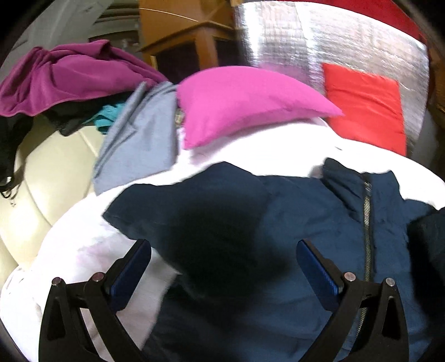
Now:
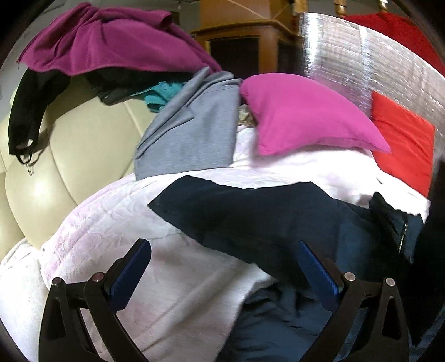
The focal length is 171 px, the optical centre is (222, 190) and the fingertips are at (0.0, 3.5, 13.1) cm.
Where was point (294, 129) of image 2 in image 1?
[214, 116]
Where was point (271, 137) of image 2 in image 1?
[192, 130]
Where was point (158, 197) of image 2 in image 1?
[110, 208]
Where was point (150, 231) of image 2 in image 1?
[103, 237]
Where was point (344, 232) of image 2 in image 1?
[281, 208]
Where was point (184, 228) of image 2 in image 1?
[127, 230]
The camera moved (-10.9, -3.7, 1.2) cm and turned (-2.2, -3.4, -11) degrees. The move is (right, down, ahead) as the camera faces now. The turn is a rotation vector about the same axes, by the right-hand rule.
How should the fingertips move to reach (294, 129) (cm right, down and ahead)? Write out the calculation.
Same point in image 1: (214, 116)
Lens distortion: too large to triangulate
Depth by eye ≈ 29.9 cm
Right of the camera ≈ 14.1 cm
Down from the camera ≈ -12.0 cm
From the fingertips = (right, down, depth) - fingertips = (14.1, -12.0, 29.9) - (0.0, 3.5, 13.1) = (14.1, -15.5, 16.8) cm
Is that point where the fingertips would close? no
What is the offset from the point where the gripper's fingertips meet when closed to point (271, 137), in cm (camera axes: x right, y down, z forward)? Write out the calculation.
Same point in image 1: (192, 130)
Lens distortion: too large to triangulate
Depth by eye ≈ 31.0 cm
Right of the camera ≈ 9.5 cm
Down from the camera ≈ -10.2 cm
From the fingertips = (right, down, depth) - fingertips = (9.5, -10.2, 31.0) - (0.0, 3.5, 13.1) = (9.5, -13.7, 17.9) cm
Is that point where the fingertips would close? no
